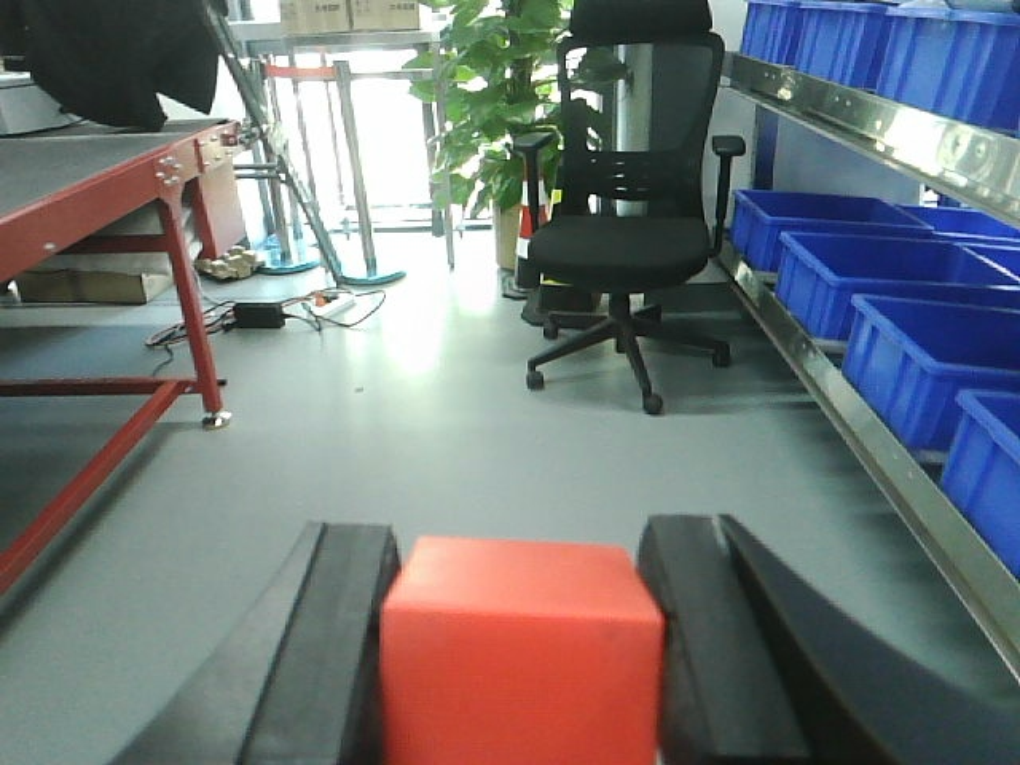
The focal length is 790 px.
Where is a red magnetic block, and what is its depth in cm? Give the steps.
Position in the image: (521, 646)
Edges: (381, 651), (660, 651)
Size in the image = 660 - 381 = 279 px
True size ≈ 3.0 cm
Depth = focal length · true size / size in the image = 790 · 3.0 / 279 = 8.5 cm
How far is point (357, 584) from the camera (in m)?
0.09
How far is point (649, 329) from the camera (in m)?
2.39
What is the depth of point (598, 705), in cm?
8.6
